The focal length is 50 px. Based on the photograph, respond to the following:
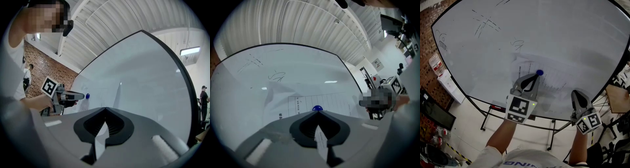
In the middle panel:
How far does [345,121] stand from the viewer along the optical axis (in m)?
0.047

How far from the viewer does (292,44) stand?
0.243 m
